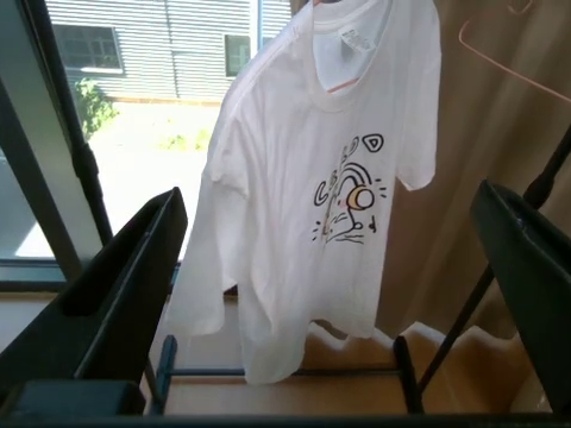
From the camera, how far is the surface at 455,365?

49.3 inches

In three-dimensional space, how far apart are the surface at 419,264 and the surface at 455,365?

18.6 inches

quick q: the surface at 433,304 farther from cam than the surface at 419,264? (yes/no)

yes

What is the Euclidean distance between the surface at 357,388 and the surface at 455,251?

20.4 inches

